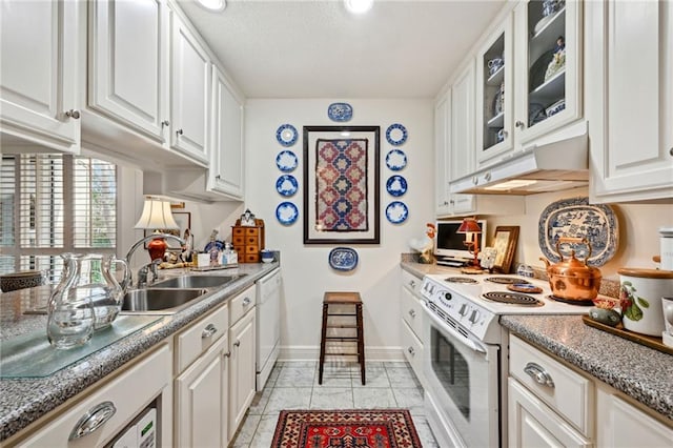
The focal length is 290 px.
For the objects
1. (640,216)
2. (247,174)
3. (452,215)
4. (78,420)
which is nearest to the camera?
(78,420)

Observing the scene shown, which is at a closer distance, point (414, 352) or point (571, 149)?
point (571, 149)

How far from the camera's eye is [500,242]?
2.12 metres

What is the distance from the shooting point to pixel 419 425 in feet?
5.98

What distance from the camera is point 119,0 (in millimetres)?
1141

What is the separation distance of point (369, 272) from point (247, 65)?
2.05 meters

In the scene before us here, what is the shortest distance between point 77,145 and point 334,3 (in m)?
1.44

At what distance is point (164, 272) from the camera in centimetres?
201

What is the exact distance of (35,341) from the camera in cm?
78

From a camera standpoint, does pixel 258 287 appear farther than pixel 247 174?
No

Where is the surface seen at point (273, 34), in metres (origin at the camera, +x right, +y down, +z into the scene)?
(-0.40, -1.22, 1.87)

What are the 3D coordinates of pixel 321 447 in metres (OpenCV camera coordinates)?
(-0.09, 1.27, 1.64)

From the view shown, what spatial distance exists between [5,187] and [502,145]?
8.67ft

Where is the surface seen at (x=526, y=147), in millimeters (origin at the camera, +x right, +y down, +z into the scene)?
(960, -385, 1464)

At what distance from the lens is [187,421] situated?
3.50 ft

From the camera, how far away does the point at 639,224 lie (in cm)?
122

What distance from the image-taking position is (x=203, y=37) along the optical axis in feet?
6.18

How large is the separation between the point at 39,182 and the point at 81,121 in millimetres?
759

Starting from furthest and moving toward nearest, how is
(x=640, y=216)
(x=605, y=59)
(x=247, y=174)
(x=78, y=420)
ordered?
(x=247, y=174) > (x=640, y=216) > (x=605, y=59) > (x=78, y=420)

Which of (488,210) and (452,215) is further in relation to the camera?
(452,215)

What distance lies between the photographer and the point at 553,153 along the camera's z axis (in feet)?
3.61

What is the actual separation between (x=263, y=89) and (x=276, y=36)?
2.64ft

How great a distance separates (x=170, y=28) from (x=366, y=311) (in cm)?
254
